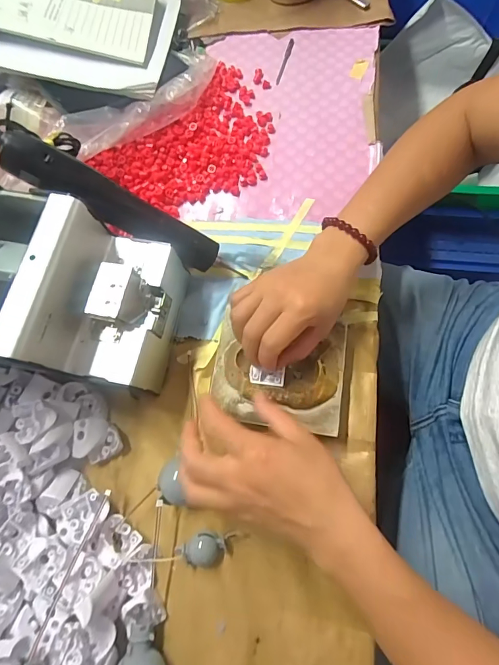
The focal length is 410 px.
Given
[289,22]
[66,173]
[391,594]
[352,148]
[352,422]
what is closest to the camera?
[391,594]

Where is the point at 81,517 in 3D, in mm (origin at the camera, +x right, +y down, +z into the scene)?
(-139, 149, 369)

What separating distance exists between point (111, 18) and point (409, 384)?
23.69 inches

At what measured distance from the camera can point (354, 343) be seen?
40.3 centimetres

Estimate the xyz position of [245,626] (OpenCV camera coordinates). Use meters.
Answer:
(-0.002, 0.226, 0.357)

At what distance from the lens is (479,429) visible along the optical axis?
375 millimetres

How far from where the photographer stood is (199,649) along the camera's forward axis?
36.0 cm

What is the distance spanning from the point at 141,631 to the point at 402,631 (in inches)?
7.60

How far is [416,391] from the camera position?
0.495 metres

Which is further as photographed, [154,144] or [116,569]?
[154,144]

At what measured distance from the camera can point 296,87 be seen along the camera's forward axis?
0.496m

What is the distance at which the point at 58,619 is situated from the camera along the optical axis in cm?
36.2

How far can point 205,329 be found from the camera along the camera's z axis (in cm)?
42.0

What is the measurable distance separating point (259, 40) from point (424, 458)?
58.1 centimetres

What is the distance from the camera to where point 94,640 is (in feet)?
1.142

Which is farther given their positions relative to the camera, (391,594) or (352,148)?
(352,148)

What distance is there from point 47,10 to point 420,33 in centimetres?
73.8

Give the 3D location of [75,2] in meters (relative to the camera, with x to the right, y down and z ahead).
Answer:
(-0.223, -0.424, 0.479)

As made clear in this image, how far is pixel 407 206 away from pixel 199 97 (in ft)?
0.991

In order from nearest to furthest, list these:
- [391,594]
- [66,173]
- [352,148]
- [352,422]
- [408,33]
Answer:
[391,594], [66,173], [352,422], [352,148], [408,33]

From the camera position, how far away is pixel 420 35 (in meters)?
0.793

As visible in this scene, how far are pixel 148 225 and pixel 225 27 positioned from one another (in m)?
0.388

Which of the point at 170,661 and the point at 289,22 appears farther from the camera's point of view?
the point at 289,22
